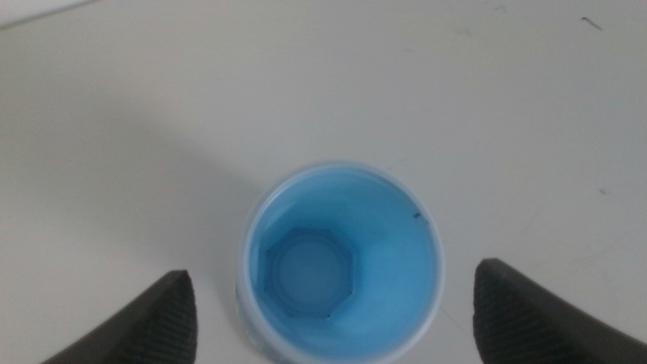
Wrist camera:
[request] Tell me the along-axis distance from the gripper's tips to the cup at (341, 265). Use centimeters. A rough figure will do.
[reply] 10
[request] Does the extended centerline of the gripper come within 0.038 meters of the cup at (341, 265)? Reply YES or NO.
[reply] NO
